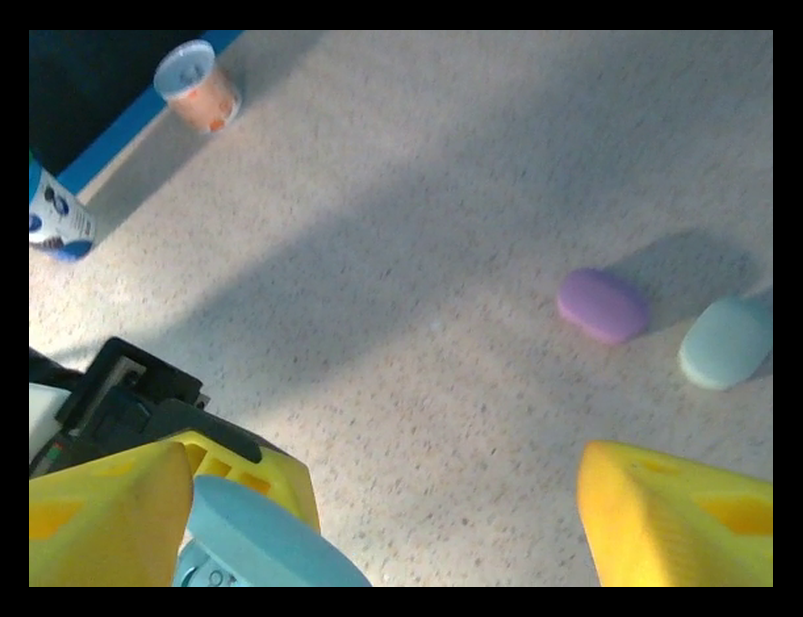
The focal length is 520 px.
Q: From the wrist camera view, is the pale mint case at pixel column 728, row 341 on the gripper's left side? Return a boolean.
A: false
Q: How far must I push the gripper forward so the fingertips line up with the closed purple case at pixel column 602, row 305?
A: 230 mm
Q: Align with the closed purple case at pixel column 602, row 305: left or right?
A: right
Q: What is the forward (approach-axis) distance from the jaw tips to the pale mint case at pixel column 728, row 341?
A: 192 mm
